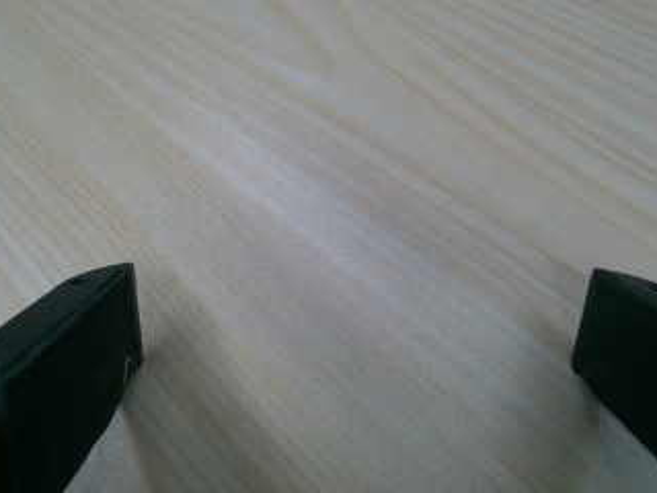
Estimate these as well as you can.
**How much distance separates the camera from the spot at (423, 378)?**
9.6 centimeters

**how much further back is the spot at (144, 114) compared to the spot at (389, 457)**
3.9 centimeters

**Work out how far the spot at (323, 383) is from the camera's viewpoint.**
9.5 centimeters

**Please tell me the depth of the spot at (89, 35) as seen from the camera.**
14.2 centimeters

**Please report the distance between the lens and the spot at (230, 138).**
12.4 centimeters

